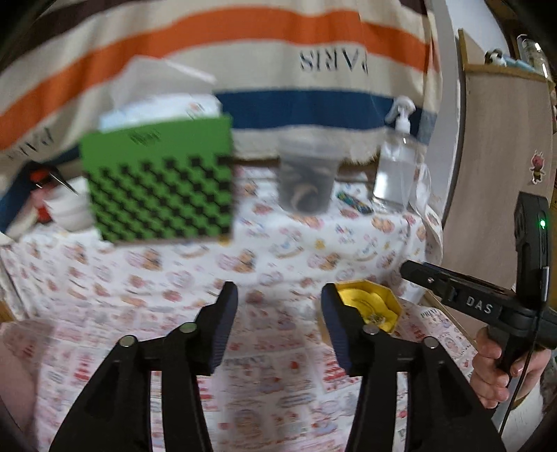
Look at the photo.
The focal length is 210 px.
Q1. Which of point <145, 361> and point <303, 184> is at the greater distance from the camera?
A1. Point <303, 184>, by depth.

Q2. Find the distance between point <211, 355> and point <145, 361>. Give it in mm.
A2. It's about 29 millimetres.

Q3. What is the Euclidean distance between point <337, 378> and point <125, 217>? Give it in mm.
A3. About 313 millimetres, straight-line.

Q4. Say which is nearer to the lens: point <211, 355> or point <125, 217>.
A4. Point <211, 355>, by the look of it.

Q5. Which is farther away in this picture, point <337, 378> or point <383, 259>?
A5. Point <383, 259> sits farther back.

